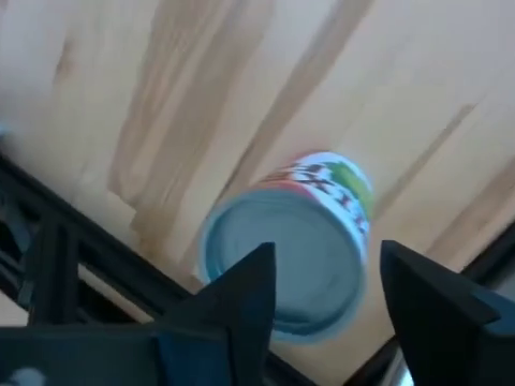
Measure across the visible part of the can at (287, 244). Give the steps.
True span ≈ 6.2 cm
Edge pixels: (200, 237), (367, 252)
Span in pixels = √((367 - 200)² + (252 - 237)²) = 168 px
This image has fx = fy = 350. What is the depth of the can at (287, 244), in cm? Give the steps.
Depth = focal length × true span / span in pixels = 350 × 6.2 / 168 = 12.9 cm
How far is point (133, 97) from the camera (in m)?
0.22
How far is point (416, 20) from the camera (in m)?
0.17
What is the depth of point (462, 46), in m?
0.17
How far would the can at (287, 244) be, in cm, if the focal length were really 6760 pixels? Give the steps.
Depth = focal length × true span / span in pixels = 6760 × 6.2 / 168 = 249.5 cm
